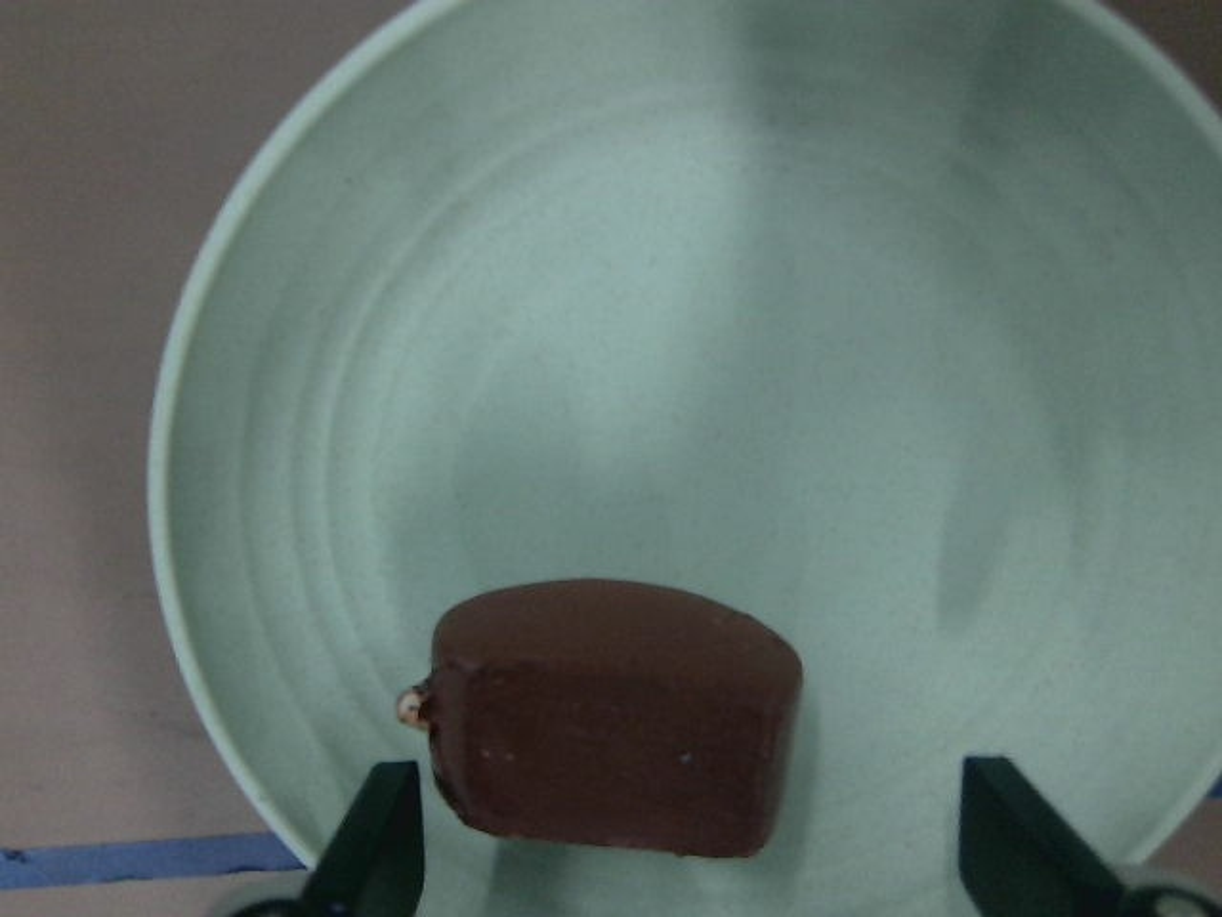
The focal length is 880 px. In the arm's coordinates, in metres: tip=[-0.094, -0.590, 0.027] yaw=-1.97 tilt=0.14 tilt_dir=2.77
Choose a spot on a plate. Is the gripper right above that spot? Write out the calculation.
Plate: at (799, 314)
Where the gripper would land: (684, 778)
Offset right in the picture ≈ 0.022 m
Offset up in the picture ≈ 0.081 m
Picture right, in the arm's axes = (cos(yaw), sin(yaw)) = (cos(-1.97), sin(-1.97)) = (-0.389, -0.921)
Picture up, in the arm's axes = (-sin(yaw), cos(yaw)) = (0.921, -0.389)
Move = offset right × picture right + offset up × picture up = 0.022 × (-0.389, -0.921) + 0.081 × (0.921, -0.389) = (0.066, -0.052) m
Goal = tip + move = (-0.094, -0.590) + (0.066, -0.052) = (-0.028, -0.642) m
Length of the move = √(0.066² + (-0.052)²) = 0.084 m
Lined up (within 0.02 m)? 0.084 ≥ 0.02, so no
